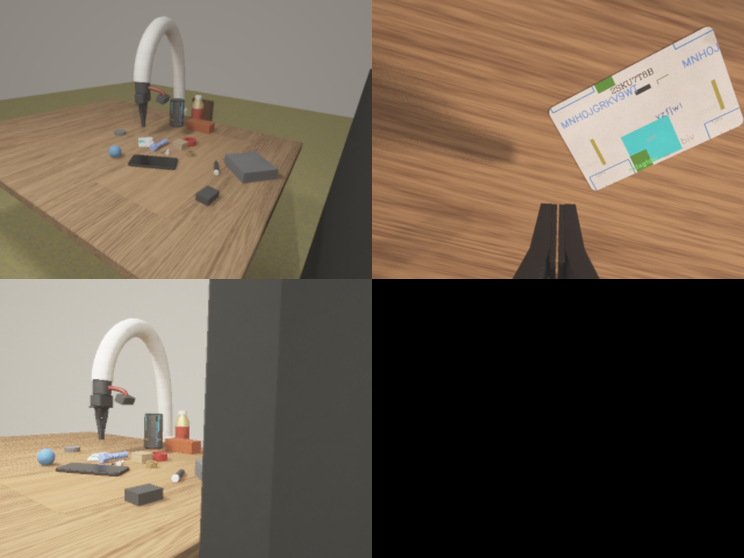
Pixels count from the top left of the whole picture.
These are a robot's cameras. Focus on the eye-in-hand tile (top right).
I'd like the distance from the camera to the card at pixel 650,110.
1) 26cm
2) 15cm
2) 15cm
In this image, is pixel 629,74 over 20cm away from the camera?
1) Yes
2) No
2) No
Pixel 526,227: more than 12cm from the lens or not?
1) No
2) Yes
2) Yes
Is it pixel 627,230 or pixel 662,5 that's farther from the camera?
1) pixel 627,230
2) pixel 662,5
1) pixel 627,230
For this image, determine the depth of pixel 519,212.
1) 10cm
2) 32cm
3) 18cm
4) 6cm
3) 18cm
